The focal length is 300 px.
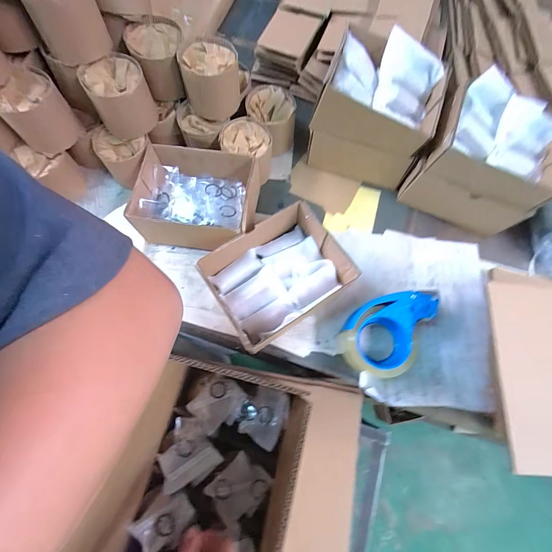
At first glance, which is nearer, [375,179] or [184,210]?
[184,210]

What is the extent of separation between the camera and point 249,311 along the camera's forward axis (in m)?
0.486

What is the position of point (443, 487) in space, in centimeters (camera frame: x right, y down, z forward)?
(60.3, 75.9, 108.2)

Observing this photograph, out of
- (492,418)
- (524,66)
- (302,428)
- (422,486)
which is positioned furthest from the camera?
(422,486)

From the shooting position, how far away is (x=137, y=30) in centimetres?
49.3

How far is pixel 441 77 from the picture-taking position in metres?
0.496

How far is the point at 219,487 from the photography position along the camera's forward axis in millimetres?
510

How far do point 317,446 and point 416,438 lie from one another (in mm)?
717

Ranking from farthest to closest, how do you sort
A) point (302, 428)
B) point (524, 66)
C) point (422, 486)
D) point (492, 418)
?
point (422, 486)
point (524, 66)
point (492, 418)
point (302, 428)

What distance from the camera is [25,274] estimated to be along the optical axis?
0.439 ft

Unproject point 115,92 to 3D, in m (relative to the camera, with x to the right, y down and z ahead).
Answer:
(-0.242, -0.276, 0.454)

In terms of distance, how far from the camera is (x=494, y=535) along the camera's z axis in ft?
3.507

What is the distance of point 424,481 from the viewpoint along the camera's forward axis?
1.082 metres

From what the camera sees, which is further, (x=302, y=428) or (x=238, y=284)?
(x=238, y=284)

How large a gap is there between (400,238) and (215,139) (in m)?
0.380

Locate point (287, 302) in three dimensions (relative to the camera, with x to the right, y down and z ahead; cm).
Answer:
(1.9, 4.3, 48.6)

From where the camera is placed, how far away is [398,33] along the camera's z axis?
46.5 cm

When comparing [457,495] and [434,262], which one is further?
[457,495]

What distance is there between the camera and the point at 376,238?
0.554 m

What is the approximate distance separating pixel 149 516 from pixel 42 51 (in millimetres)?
759

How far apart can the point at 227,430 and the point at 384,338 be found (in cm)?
32.2

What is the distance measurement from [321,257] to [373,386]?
22.2 cm

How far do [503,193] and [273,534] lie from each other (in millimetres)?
566
